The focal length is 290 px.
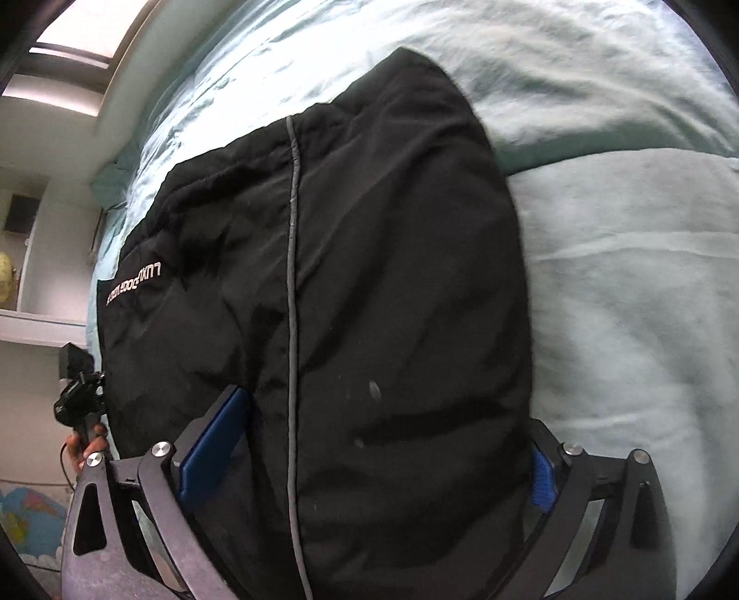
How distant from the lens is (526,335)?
0.281 feet

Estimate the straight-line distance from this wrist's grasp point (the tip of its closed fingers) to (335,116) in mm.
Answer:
144

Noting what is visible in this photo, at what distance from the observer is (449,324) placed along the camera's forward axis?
3.37 inches

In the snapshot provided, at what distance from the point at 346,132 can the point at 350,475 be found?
0.155 meters

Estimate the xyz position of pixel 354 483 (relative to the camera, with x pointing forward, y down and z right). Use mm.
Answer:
(83, 61, -4)

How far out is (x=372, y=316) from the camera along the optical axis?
0.095 meters

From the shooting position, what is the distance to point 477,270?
8.7 centimetres

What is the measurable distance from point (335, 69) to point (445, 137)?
17.1cm

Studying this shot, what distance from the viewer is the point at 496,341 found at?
0.083 meters

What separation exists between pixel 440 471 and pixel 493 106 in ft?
0.570

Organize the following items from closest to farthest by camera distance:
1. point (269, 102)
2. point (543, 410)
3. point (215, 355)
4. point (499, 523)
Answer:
point (499, 523) → point (543, 410) → point (215, 355) → point (269, 102)

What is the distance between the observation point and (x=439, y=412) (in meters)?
0.081

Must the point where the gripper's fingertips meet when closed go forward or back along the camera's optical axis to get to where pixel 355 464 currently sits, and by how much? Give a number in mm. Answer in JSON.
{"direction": "back", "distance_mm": 44}

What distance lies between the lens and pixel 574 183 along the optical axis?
0.308 ft

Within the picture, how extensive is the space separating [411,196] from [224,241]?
11.1 centimetres

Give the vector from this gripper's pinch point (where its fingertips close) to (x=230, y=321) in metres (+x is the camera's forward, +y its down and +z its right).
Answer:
(0.002, -0.029, -0.070)

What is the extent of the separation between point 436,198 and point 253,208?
9.9 centimetres

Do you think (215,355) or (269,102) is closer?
(215,355)

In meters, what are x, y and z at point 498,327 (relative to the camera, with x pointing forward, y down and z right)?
(0.084, 0.007, 0.042)

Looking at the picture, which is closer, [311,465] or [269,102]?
[311,465]

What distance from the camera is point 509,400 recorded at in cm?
7.9

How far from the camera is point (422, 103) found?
103 millimetres

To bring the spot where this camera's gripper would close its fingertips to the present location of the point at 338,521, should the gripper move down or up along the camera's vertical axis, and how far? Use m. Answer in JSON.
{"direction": "down", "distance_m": 0.041}

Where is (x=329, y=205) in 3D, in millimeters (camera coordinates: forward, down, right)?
(114, -43, -16)

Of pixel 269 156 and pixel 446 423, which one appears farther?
pixel 269 156

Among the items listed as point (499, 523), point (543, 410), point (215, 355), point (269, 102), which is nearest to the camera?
point (499, 523)

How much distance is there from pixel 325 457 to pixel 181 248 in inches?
6.25
